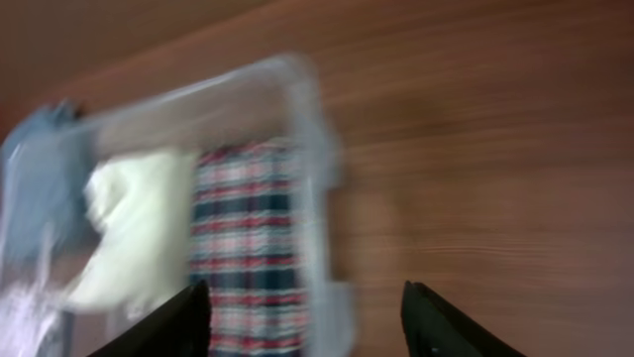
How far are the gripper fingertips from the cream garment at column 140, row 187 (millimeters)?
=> Approximately 334 mm.
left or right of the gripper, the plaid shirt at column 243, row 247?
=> I'd say left.
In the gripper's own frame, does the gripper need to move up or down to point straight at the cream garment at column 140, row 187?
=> You'd move down.
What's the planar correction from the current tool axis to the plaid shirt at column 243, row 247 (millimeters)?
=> You'd move 81 mm to the left and 150 mm down.
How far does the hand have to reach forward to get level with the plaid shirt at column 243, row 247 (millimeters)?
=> Approx. 224 mm.
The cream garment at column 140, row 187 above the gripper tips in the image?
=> Yes.
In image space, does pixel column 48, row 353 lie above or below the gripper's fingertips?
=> Pixel column 48, row 353 appears below the gripper's fingertips in the picture.
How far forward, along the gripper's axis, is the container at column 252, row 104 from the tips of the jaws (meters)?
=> 0.24 m or so.
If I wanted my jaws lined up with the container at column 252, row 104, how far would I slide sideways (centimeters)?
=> 6 cm to the left or so.
